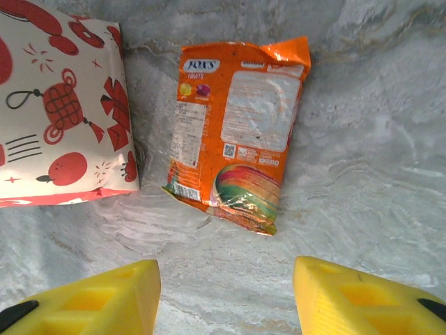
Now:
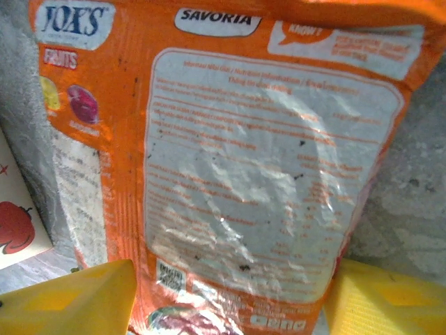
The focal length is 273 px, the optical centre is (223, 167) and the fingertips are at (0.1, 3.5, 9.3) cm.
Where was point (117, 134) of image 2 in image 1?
[216, 97]
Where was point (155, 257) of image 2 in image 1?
[224, 143]
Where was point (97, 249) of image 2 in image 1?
[194, 151]
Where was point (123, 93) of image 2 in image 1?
[221, 84]
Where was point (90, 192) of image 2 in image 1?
[197, 124]
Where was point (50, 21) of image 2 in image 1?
[191, 65]
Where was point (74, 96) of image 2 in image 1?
[199, 88]
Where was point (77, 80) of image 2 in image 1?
[202, 82]
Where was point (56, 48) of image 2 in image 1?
[194, 73]
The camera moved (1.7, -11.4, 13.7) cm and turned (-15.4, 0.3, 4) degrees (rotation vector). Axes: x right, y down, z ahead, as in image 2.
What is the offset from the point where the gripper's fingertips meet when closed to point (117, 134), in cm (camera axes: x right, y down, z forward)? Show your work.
In image 1: (216, 97)
Lens distortion: small
Corrected for the turn = (216, 97) rotated by (15.4, -0.3, -4) degrees = (205, 12)
Disparity in y = 12 − 134 = -122 px
Pixels from centre = 12 − 167 = -155 px
Depth = (focal length × move down − pixels from centre × move ahead) ÷ disparity = (273 × (-11.4) − (-155) × 13.7) ÷ (-122) = (-3112.2 − (-2123.5)) ÷ (-122) = -988.7 ÷ (-122) = 8.1 cm
Right of the camera = (x − centre x) × depth ÷ focal length = (117 − 223) × 8.1 ÷ 273 = -3.1 cm
Down from the camera = (y − centre y) × depth ÷ focal length = (134 − 167) × 8.1 ÷ 273 = -1.0 cm
Offset = (right, down, depth) − fingertips = (-3.1, -1.0, 8.1) − (0.1, 3.5, 9.3) = (-3.2, -4.5, -1.2) cm
Between the fingers? no
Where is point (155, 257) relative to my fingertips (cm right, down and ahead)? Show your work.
In image 1: (224, 143)
Lens distortion: small
Corrected for the turn = (224, 143) rotated by (15.4, -0.3, -4) degrees = (218, 65)
Disparity in y = 65 − 257 = -192 px
Pixels from centre = 65 − 167 = -102 px
Depth = (focal length × move down − pixels from centre × move ahead) ÷ disparity = (273 × (-11.4) − (-102) × 13.7) ÷ (-192) = (-3112.2 − (-1397.4)) ÷ (-192) = -1714.8 ÷ (-192) = 8.9 cm
Right of the camera = (x − centre x) × depth ÷ focal length = (155 − 223) × 8.9 ÷ 273 = -2.2 cm
Down from the camera = (y − centre y) × depth ÷ focal length = (257 − 167) × 8.9 ÷ 273 = 2.9 cm
Offset = (right, down, depth) − fingertips = (-2.2, 2.9, 8.9) − (0.1, 3.5, 9.3) = (-2.3, -0.6, -0.4) cm
Between the fingers? maybe
